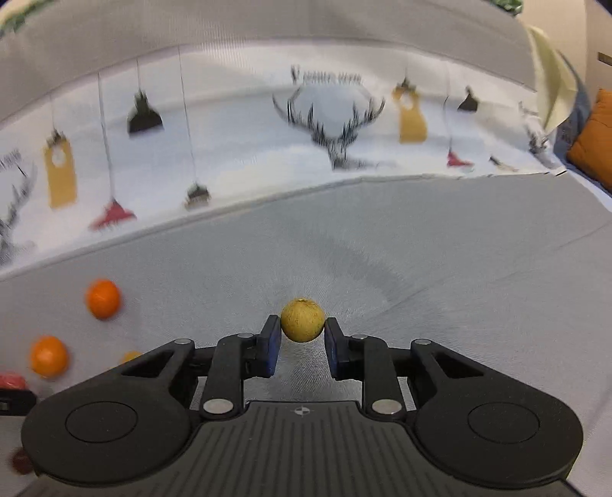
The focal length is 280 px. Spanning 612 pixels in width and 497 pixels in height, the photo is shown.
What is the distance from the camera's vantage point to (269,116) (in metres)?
0.40

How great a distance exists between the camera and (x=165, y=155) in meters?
0.38

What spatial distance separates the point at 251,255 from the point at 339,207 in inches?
4.88

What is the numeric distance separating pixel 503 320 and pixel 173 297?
28.7 cm

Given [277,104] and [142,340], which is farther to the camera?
[277,104]

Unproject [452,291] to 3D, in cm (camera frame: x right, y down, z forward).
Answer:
(13.0, 3.0, 22.5)

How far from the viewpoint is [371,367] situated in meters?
0.08

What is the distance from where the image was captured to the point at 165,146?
0.37 metres

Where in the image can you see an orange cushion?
(593, 142)

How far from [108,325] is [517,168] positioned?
2.509ft

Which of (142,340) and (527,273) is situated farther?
(527,273)

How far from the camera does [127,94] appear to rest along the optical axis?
12.65 inches

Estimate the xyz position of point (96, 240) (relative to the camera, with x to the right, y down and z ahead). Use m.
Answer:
(-0.277, -0.021, 0.309)

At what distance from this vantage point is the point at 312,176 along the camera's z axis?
40.6 centimetres

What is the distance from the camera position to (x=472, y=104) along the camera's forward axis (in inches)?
18.48

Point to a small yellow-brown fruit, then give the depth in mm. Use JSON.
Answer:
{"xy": [303, 319], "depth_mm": 132}

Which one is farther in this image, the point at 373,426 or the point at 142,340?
the point at 142,340

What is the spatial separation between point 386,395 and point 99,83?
0.51m

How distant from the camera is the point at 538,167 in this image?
1.686 feet
